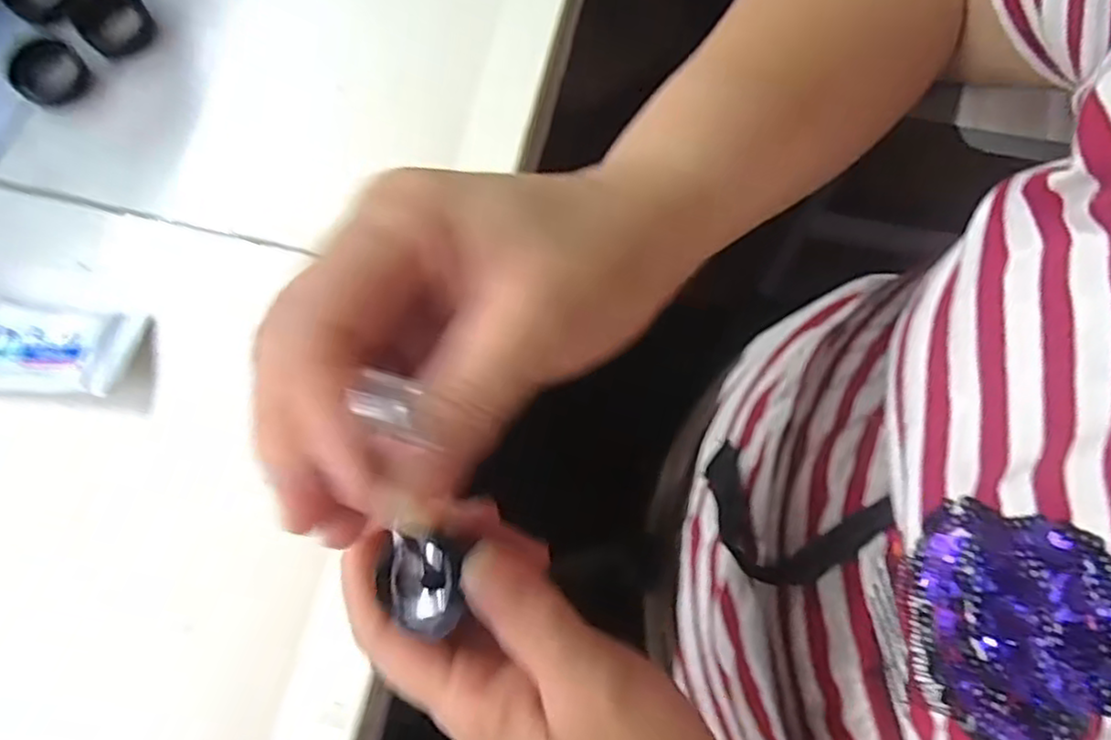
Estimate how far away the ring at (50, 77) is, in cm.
28.9
